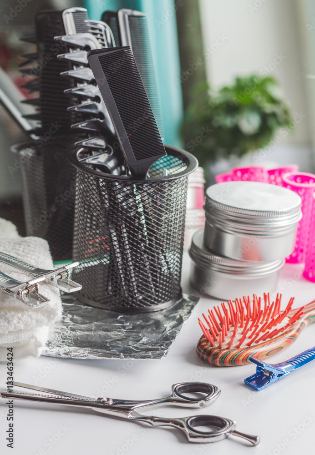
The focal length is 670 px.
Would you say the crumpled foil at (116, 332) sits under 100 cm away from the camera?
yep
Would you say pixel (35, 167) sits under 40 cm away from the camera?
nope
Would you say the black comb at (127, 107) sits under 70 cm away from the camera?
yep
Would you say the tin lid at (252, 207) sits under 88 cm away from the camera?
yep
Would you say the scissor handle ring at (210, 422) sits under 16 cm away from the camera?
nope
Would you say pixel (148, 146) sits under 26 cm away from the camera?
nope
